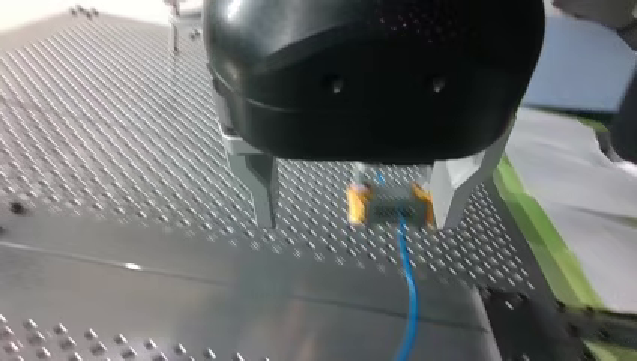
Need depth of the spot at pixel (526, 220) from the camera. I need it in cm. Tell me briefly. Around 56 centimeters.
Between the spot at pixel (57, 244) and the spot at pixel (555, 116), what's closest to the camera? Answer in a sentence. It's the spot at pixel (57, 244).
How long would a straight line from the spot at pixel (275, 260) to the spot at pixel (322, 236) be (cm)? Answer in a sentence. It's about 6 centimeters.
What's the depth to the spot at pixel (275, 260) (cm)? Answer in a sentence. It's 41 centimeters away.
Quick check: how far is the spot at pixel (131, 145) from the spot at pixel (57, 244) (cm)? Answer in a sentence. The distance is about 18 centimeters.
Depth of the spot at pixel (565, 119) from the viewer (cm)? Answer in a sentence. I'd estimate 98 centimeters.
